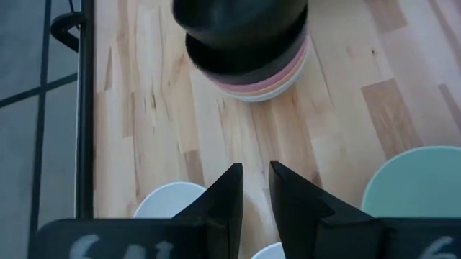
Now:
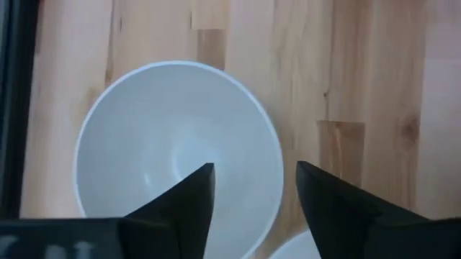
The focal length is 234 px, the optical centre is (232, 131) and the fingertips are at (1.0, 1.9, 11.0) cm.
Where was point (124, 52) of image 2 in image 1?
[144, 176]
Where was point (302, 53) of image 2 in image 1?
[243, 151]
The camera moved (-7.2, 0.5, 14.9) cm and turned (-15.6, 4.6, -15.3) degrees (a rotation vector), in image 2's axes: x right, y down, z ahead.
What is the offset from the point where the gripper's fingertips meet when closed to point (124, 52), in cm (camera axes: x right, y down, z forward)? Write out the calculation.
Match in image 1: (144, 176)
Lens distortion: small
With the camera's turn undone = (144, 176) rotated by (15.6, -4.6, 15.3) degrees = (122, 85)
Disparity in y = 85 - 52 = 33 px
Pixels from centre = 85 - 131 = -46 px
Depth = (focal length * move down - pixels from centre * move ahead) / disparity = (234 * 0.5 - (-46) * 14.9) / 33 = (117 - (-685.4)) / 33 = 802.4 / 33 = 24.3 cm
Right of the camera: about -11.4 cm
Down from the camera: about -8.4 cm
Offset = (right, down, depth) - fingertips = (-11.4, -8.4, 24.3) - (1.0, 1.9, 11.0) = (-12.4, -10.3, 13.3) cm
Between the fingers? no
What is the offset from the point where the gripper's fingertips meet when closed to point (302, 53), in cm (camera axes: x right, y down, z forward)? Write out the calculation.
Match in image 1: (243, 151)
Lens distortion: small
With the camera's turn undone = (243, 151) rotated by (15.6, -4.6, 15.3) degrees = (227, 87)
Disparity in x = 227 - 302 = -75 px
Pixels from centre = 227 - 232 = -5 px
Depth = (focal length * move right - pixels from centre * move ahead) / disparity = (234 * (-7.2) - (-5) * 14.9) / (-75) = (-1684.8 - (-74.5)) / (-75) = -1610.3 / (-75) = 21.5 cm
Right of the camera = (x - centre x) * depth / focal length = (302 - 232) * 21.5 / 234 = 6.4 cm
Down from the camera = (y - centre y) * depth / focal length = (53 - 131) * 21.5 / 234 = -7.2 cm
Offset = (right, down, depth) - fingertips = (6.4, -7.2, 21.5) - (1.0, 1.9, 11.0) = (5.4, -9.1, 10.5) cm
Between the fingers? no
